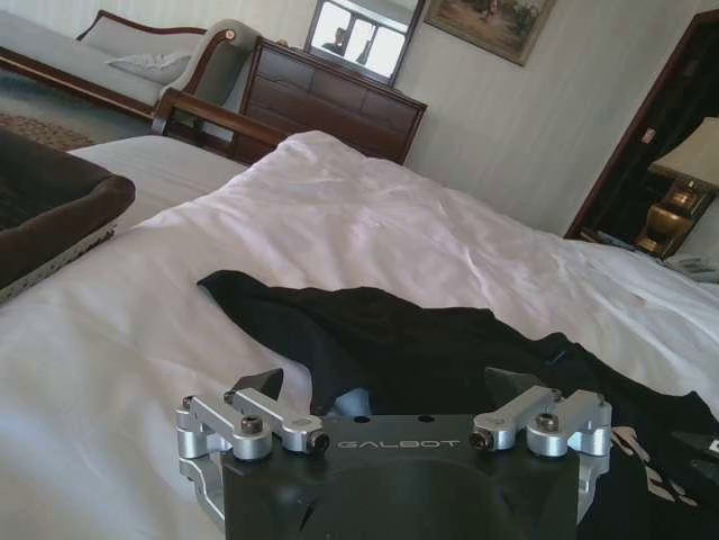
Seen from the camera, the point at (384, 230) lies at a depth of 0.754 metres.
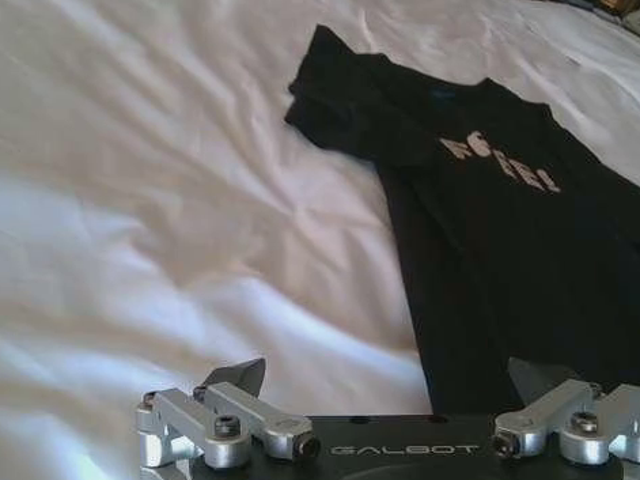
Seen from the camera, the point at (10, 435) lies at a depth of 0.218 metres.
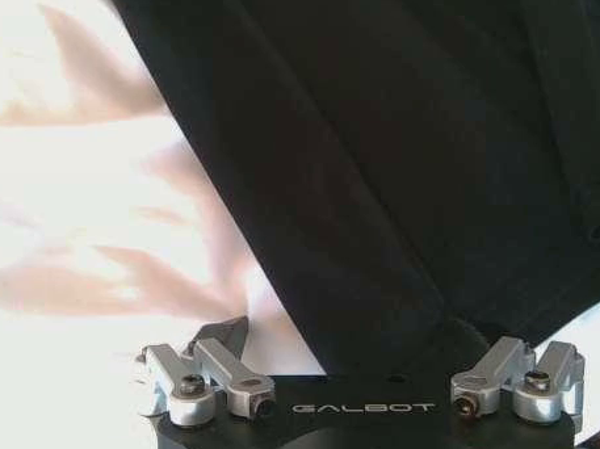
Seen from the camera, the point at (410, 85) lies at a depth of 0.266 metres.
